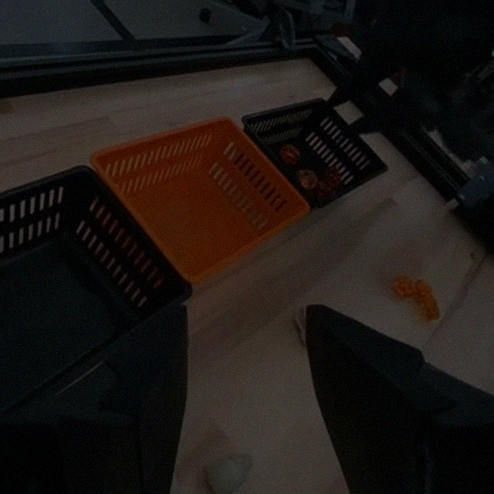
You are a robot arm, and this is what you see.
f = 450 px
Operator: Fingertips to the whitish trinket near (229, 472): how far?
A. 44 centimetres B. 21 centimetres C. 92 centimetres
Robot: B
